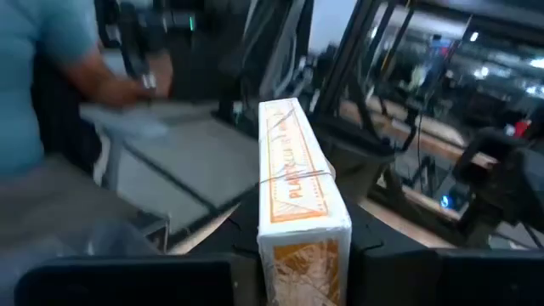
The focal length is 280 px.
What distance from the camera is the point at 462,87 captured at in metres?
3.738

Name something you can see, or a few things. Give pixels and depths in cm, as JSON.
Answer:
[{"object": "blue sleeve", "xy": [70, 34], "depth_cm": 62.5}]

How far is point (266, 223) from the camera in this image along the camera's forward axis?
0.063 m

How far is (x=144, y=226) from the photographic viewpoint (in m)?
0.263

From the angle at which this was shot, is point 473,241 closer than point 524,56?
Yes

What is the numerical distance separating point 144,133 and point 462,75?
4.341 metres

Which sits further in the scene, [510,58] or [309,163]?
[510,58]

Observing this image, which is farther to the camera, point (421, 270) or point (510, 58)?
point (510, 58)

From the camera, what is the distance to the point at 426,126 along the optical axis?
1.638 m

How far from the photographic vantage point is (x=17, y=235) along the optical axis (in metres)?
0.434

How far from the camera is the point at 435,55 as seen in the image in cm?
262.2

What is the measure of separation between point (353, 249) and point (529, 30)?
16.093 ft

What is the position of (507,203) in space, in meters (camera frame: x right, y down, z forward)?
(0.208, 0.046, 0.240)

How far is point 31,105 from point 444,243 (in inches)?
35.54

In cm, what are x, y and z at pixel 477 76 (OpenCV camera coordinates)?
(276.3, -100.5, 366.5)

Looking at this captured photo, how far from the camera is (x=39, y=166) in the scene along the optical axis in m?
0.594

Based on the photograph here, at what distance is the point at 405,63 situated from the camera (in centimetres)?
281.4

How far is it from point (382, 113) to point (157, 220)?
1.528 m
